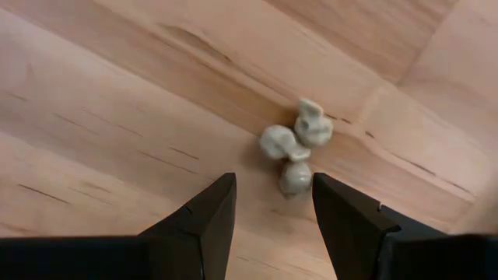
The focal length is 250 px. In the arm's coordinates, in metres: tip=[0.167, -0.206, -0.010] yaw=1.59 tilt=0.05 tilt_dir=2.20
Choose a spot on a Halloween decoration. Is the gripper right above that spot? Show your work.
Halloween decoration: pixel (292, 148)
Where the gripper would land: (278, 182)
Offset right in the image ~ 0.004 m
Offset up in the image ~ 0.018 m
Image right, in the arm's axes = (cos(yaw), sin(yaw)) = (cos(1.59), sin(1.59)) = (-0.019, 1.000)
Image up, in the arm's axes = (-sin(yaw), cos(yaw)) = (-1.000, -0.019)
Move = offset right * image right + offset up * image up = 0.004 * (-0.019, 1.000) + 0.018 * (-1.000, -0.019) = (-0.018, 0.004) m
Goal = tip + move = (0.167, -0.206) + (-0.018, 0.004) = (0.149, -0.202) m
Length of the move = sqrt((-0.018)**2 + 0.004**2) = 0.018 m
Lined up (within 0.02 m)? 0.018 < 0.02, so yes
